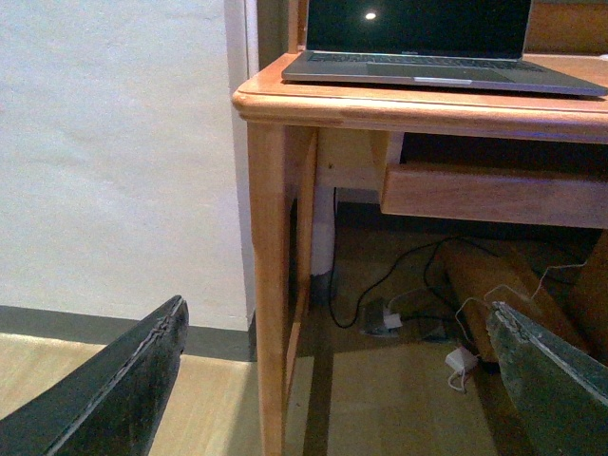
the desk leg @ column 279, row 147 horizontal offset from tool tip: left: 1.2 inches
